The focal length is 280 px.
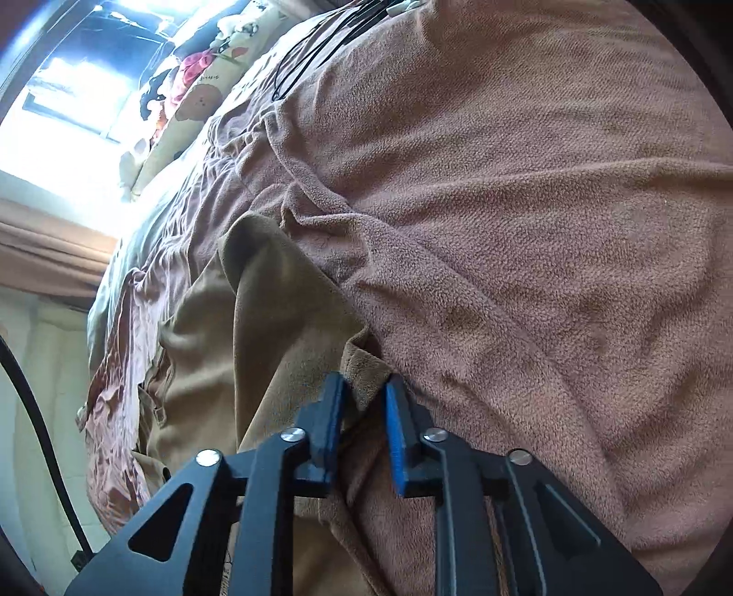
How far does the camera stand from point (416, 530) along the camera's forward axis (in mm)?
104

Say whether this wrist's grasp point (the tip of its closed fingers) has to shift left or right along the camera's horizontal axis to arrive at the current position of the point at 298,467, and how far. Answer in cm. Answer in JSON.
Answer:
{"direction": "left", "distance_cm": 2.1}

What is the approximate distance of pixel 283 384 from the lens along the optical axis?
0.485 feet

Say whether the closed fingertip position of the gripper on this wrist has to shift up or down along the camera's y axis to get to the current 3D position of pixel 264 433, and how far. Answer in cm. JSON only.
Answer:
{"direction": "down", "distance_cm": 3.4}

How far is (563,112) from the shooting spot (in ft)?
0.335

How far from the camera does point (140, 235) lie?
2.073ft

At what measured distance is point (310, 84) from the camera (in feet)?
0.794

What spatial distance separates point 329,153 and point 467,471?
23.2cm

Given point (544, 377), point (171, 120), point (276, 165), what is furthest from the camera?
point (171, 120)

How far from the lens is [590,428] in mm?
75

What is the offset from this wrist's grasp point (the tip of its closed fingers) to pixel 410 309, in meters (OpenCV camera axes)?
(0.020, -0.036, 0.004)

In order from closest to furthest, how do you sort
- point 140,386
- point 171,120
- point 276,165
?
point 276,165
point 140,386
point 171,120

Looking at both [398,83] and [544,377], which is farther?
[398,83]

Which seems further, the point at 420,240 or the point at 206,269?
the point at 206,269

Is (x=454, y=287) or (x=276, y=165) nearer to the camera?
(x=454, y=287)

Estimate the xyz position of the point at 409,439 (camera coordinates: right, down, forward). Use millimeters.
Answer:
(13, 40, 79)

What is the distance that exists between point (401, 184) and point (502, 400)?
0.135 metres

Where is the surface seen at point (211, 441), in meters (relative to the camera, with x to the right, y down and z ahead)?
(-0.156, 0.134, 0.235)

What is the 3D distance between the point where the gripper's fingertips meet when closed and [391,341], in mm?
24

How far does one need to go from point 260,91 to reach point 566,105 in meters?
0.582

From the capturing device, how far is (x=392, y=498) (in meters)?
0.115

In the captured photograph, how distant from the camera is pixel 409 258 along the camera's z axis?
0.137 meters

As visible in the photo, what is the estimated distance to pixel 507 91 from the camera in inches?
5.00

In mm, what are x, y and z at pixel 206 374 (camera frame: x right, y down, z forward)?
(-158, 65, 247)

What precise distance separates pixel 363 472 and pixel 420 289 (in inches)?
3.65

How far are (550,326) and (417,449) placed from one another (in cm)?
7.1

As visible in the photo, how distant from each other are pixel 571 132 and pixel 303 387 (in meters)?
0.202
